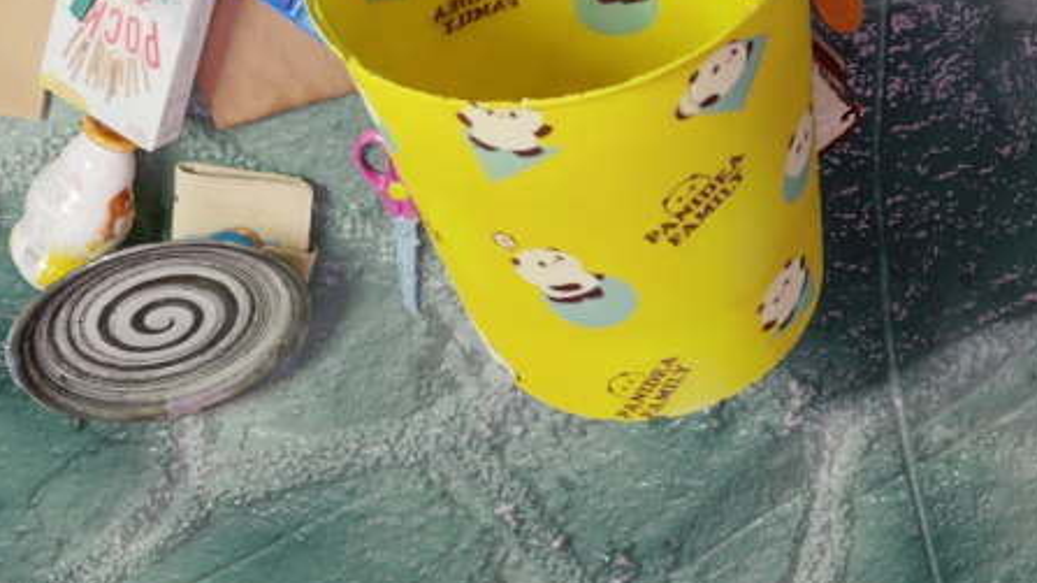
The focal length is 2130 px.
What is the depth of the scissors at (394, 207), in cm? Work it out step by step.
Edges: (358, 135), (420, 311)
True span across the line of sight ≈ 11.0 cm
Span in the image = √((420 - 358)² + (311 - 135)²) = 187 px
Distance from the camera = focal length · true span / span in the image = 2130 · 11.0 / 187 = 125.3 cm
